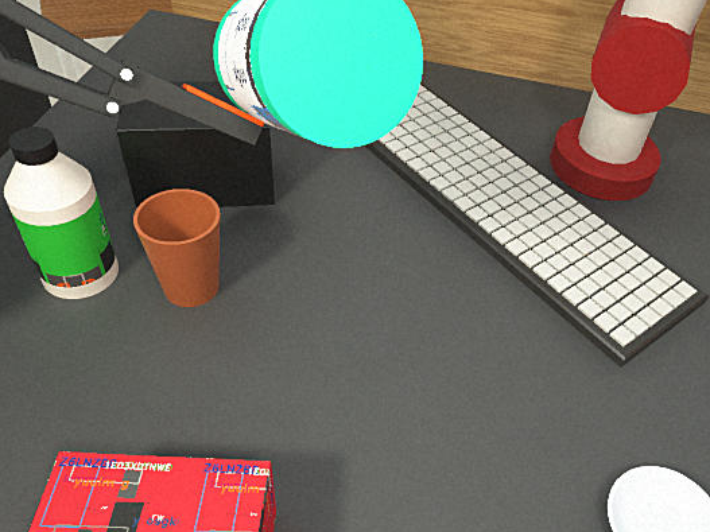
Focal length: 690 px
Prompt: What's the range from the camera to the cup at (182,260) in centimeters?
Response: Approximately 56.2 centimeters.

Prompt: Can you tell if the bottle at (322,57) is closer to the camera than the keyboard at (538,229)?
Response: Yep.

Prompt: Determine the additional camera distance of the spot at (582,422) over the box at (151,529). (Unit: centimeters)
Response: Approximately 13.9 centimeters.

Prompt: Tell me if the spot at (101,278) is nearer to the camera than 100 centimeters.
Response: Yep.

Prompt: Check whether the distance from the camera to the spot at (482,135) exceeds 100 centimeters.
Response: Nope.

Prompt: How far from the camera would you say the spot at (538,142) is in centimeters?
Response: Approximately 80.7 centimeters.

